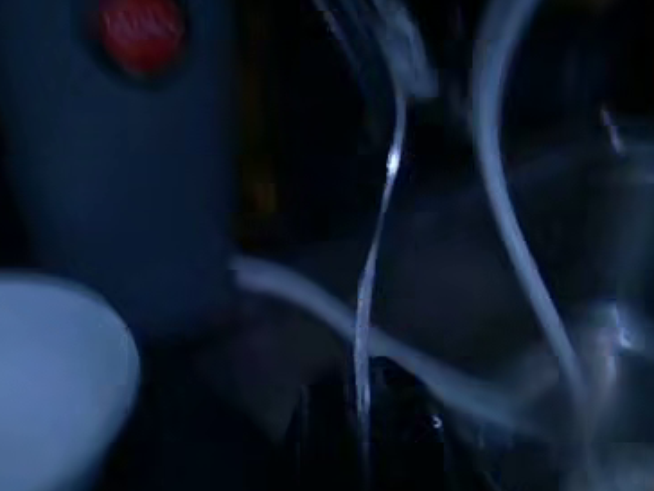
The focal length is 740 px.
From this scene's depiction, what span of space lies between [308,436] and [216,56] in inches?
11.38

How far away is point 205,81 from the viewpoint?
13.58 inches

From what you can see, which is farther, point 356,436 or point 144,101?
point 144,101

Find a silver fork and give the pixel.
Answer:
(401, 53)

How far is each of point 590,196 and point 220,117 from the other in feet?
1.21

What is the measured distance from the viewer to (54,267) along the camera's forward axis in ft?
1.22

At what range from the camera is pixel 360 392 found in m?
0.10

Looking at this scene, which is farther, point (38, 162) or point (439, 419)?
point (38, 162)

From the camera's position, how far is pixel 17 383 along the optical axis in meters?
0.30

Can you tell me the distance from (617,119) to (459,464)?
0.62 m

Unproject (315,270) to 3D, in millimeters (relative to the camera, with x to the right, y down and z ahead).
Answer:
(-7, 15, 436)

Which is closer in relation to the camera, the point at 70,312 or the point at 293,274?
the point at 70,312

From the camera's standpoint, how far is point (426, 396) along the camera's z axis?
0.305 feet

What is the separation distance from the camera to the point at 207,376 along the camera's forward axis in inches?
13.23

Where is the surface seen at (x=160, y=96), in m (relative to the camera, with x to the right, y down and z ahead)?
(-0.076, -0.069, 0.331)

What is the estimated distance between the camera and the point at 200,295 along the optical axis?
15.48 inches

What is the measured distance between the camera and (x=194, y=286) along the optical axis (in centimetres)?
38.8

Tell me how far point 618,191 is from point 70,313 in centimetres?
48.3
